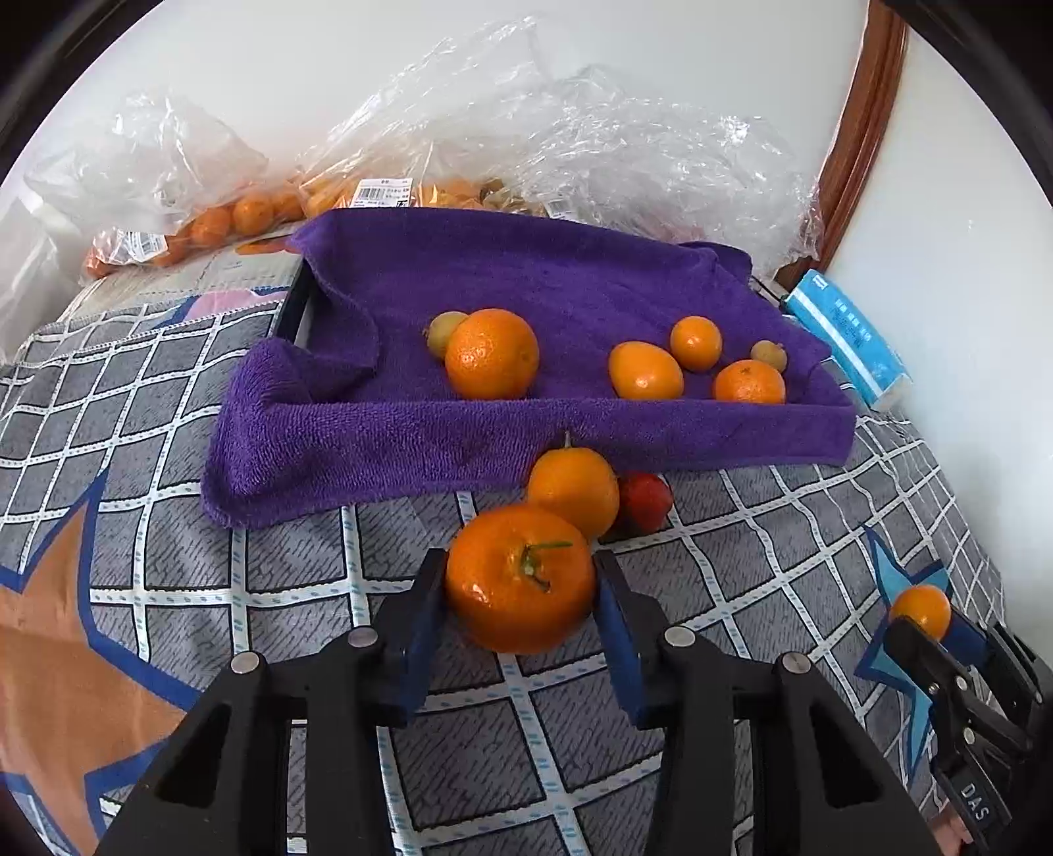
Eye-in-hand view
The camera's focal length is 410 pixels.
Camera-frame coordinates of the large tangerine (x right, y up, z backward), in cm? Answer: (0.0, -2.9, -9.3)
